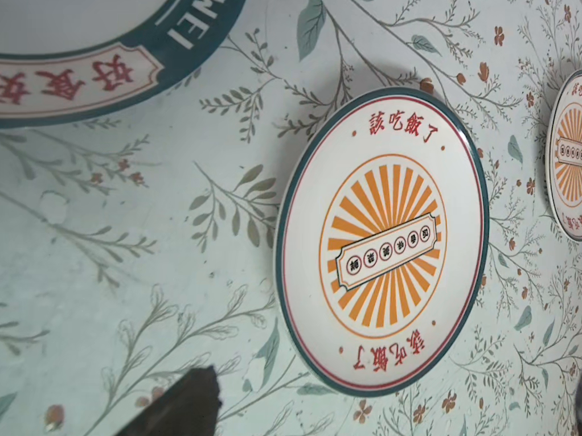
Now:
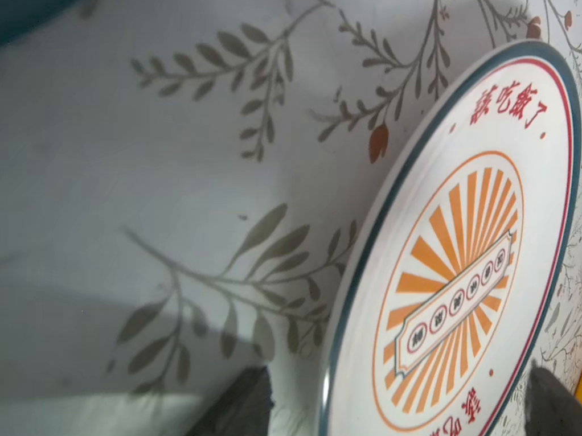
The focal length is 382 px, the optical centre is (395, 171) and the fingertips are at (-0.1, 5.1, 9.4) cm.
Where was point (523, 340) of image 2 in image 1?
[460, 306]
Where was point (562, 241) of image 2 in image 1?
[483, 230]
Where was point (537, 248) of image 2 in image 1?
[462, 233]
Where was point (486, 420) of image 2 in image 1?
[429, 357]
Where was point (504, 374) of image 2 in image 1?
[444, 328]
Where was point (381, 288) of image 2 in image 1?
[316, 218]
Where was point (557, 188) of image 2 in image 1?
[469, 188]
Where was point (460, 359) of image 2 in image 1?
[400, 300]
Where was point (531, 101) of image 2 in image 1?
[421, 124]
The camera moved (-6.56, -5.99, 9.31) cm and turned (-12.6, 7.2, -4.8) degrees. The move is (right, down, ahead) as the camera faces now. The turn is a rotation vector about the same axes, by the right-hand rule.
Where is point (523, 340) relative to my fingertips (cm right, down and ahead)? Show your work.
Match in image 1: (460, 306)
Lens distortion: small
Corrected for the turn = (460, 306) rotated by (12.6, -7.2, 4.8) degrees = (402, 219)
Parallax in x = 402 - 523 = -121 px
Pixels from centre = 402 - 395 = 7 px
Depth = (focal length * move right - pixels from centre * move ahead) / parallax = (382 * (-6.56) - 7 * 9.31) / (-121) = (-2505.92 - 65.17) / (-121) = -2571.09 / (-121) = 21.2 cm
Right of the camera ~ 7.2 cm
Down from the camera ~ 8.9 cm
Offset = (right, down, depth) - fingertips = (7.2, 8.9, 21.2) - (-0.1, 5.1, 9.4) = (7.3, 3.8, 11.8) cm
Between the fingers? no
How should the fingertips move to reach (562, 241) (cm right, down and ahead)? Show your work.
Match in image 1: (483, 230)
Lens distortion: small
Corrected for the turn = (483, 230) rotated by (12.6, -7.2, 4.8) degrees = (431, 150)
Parallax in x = 431 - 562 = -131 px
Pixels from centre = 431 - 395 = 36 px
Depth = (focal length * move right - pixels from centre * move ahead) / parallax = (382 * (-6.56) - 36 * 9.31) / (-131) = (-2505.92 - 335.16) / (-131) = -2841.08 / (-131) = 21.7 cm
Right of the camera ~ 9.5 cm
Down from the camera ~ 3.8 cm
Offset = (right, down, depth) - fingertips = (9.5, 3.8, 21.7) - (-0.1, 5.1, 9.4) = (9.6, -1.3, 12.3) cm
Between the fingers? no
